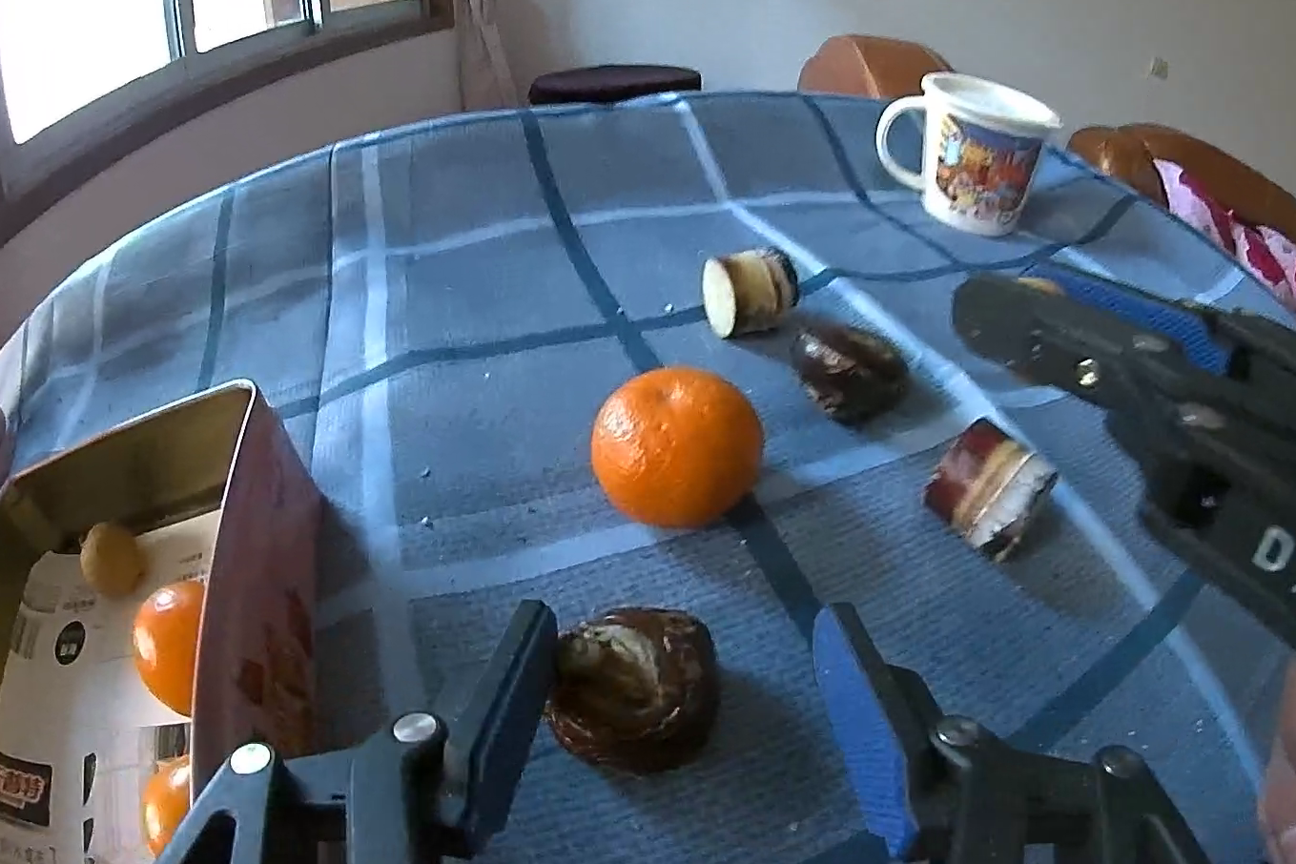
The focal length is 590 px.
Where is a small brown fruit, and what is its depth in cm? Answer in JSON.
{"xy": [635, 694], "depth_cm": 10.4}
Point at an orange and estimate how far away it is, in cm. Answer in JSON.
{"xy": [677, 440], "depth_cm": 15.0}
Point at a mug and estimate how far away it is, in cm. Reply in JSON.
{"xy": [985, 130], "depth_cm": 28.5}
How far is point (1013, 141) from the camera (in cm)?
28.4
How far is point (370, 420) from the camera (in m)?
0.19
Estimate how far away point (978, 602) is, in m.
0.15
